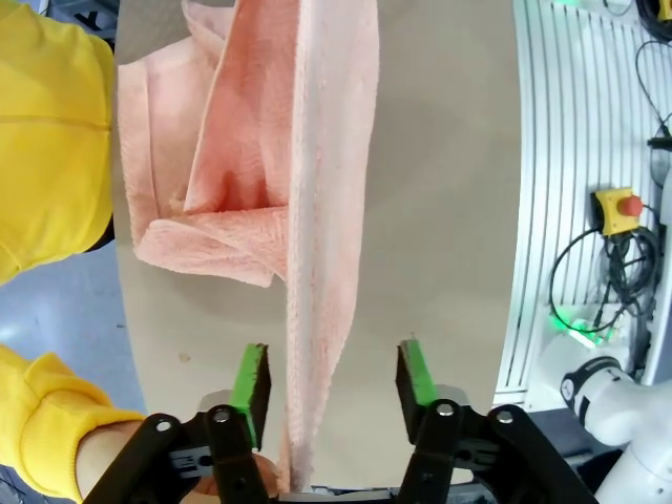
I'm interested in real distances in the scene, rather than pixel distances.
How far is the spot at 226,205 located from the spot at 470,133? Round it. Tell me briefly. They're about 13 inches apart.
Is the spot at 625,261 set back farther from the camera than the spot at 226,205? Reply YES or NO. YES.
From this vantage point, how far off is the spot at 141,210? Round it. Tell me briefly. About 20 inches from the camera.
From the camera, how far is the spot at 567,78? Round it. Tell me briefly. The spot at 567,78 sits about 22 inches away.
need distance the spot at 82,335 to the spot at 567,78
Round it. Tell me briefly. roughly 82 inches
